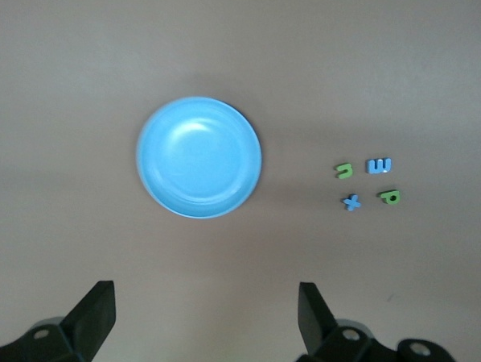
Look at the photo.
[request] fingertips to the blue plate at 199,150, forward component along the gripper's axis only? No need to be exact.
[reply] 0.37 metres.
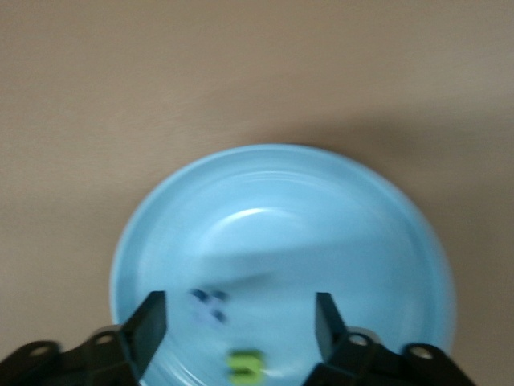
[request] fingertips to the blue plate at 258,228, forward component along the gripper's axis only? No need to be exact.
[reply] 0.04 metres.
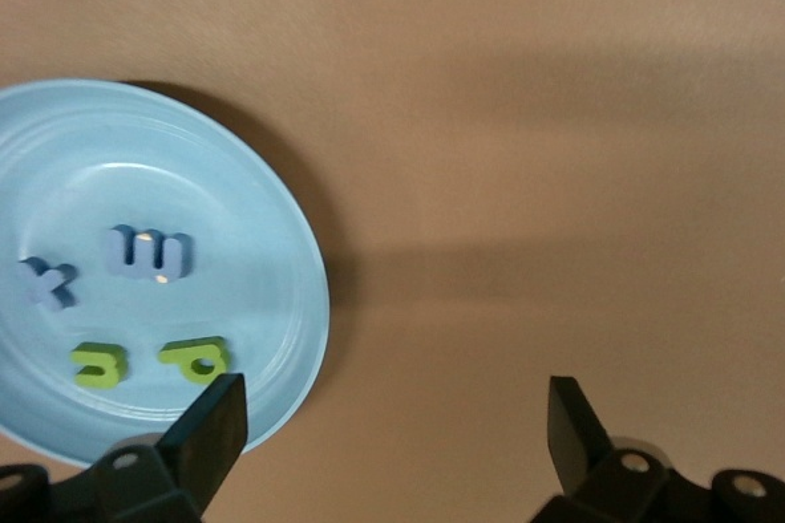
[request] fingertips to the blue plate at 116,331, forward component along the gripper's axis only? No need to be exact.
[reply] 0.10 metres.
